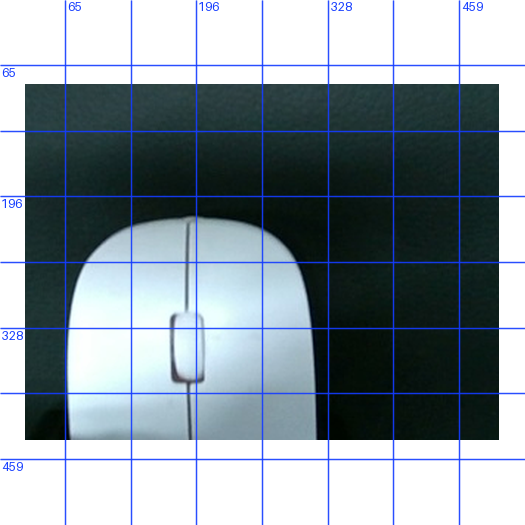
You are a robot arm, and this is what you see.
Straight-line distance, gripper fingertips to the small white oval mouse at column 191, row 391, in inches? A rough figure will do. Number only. 2
